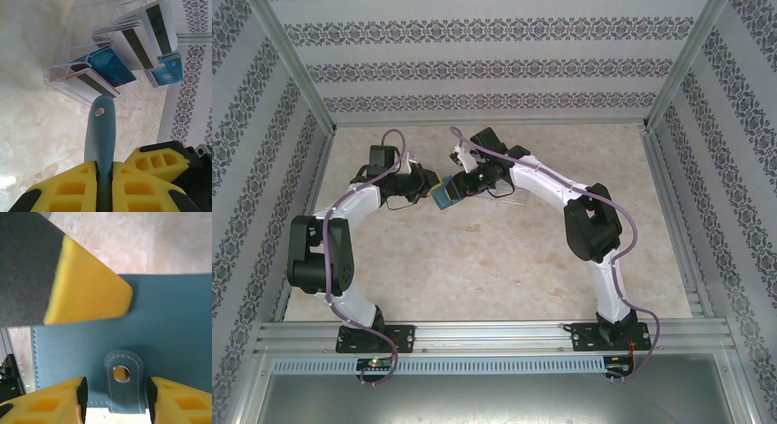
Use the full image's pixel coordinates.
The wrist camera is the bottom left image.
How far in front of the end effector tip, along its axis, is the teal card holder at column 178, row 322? Still 0.6 cm.
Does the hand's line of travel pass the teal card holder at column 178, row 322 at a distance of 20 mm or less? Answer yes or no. no
